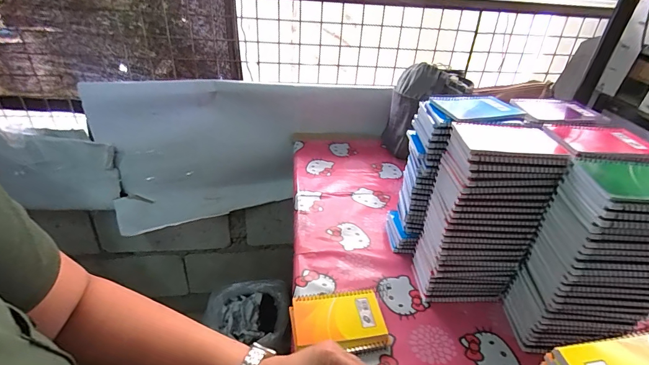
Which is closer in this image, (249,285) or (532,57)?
(532,57)

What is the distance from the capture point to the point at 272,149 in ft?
3.58

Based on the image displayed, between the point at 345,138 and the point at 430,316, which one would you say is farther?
the point at 345,138

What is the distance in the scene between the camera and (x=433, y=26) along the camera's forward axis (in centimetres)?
96.5

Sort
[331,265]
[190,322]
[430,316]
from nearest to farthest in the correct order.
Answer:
[190,322], [430,316], [331,265]

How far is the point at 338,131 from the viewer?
43.00 inches

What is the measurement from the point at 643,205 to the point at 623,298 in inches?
6.21

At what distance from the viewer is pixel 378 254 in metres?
0.68

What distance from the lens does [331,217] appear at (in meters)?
0.75

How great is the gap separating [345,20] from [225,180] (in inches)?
22.86

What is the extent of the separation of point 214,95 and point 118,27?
0.27m

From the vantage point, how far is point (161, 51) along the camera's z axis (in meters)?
0.93

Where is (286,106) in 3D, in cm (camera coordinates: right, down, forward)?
(-11.1, -22.1, 102.7)

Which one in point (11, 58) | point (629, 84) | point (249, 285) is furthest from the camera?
point (249, 285)

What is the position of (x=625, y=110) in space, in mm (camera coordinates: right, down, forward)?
(848, -202, 971)

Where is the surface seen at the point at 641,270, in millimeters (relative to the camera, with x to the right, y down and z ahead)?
(386, 107, 422)

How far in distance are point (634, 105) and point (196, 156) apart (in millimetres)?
1253

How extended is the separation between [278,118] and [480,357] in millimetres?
782

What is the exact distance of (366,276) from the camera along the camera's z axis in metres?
0.62

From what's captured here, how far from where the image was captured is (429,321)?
1.825 feet

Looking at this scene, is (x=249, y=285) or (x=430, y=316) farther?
(x=249, y=285)

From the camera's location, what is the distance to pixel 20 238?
279 mm

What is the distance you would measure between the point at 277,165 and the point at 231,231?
10.74 inches
